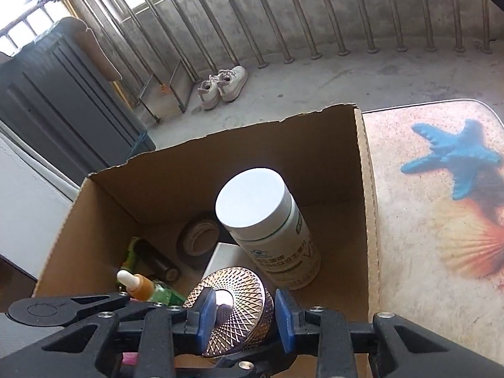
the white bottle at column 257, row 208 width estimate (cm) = 4.5
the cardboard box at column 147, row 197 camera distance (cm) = 34.2
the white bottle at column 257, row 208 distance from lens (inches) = 7.7
